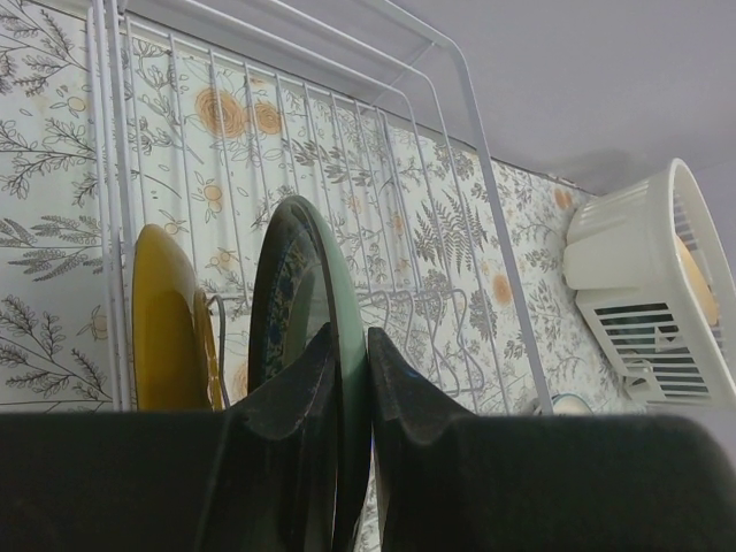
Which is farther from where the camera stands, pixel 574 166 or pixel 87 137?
pixel 574 166

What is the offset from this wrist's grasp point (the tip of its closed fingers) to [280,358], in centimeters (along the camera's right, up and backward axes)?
(-3.6, -1.8, -6.1)

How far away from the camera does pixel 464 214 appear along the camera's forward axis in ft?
1.680

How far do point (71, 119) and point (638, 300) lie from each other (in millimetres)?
677

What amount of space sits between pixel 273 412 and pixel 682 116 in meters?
0.770

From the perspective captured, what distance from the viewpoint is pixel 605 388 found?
729 millimetres

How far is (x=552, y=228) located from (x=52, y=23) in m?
0.663

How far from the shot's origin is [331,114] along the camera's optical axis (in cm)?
41.6

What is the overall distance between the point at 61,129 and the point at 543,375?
1.218ft

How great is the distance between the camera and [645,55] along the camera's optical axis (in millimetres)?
467

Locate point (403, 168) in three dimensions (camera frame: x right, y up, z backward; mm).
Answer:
(46, 118, -475)

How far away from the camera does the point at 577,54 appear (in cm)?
44.8

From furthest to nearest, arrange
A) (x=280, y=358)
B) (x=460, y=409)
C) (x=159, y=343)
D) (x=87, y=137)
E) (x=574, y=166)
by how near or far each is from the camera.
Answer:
(x=574, y=166), (x=87, y=137), (x=280, y=358), (x=159, y=343), (x=460, y=409)

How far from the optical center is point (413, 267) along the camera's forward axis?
0.451 meters

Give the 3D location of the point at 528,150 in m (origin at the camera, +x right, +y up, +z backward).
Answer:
(0.246, 0.189, -0.652)

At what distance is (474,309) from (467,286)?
27 mm

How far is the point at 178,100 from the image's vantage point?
1.021 feet

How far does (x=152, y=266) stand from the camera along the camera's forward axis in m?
0.161

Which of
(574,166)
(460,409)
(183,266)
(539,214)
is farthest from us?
(574,166)

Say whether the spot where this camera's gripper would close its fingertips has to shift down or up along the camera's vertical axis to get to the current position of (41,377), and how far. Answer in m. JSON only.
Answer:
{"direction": "down", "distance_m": 0.032}

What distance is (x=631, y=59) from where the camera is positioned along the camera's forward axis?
0.469 meters

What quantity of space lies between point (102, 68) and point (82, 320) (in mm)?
160

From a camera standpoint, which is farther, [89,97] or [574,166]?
[574,166]

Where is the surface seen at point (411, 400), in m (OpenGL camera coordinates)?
(0.010, -0.022, -0.084)

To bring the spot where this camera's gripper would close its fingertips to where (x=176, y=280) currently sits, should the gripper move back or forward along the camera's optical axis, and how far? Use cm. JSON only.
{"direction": "forward", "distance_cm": 2.1}

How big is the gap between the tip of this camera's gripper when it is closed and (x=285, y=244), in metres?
0.062

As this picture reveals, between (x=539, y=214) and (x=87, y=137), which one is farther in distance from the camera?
(x=539, y=214)
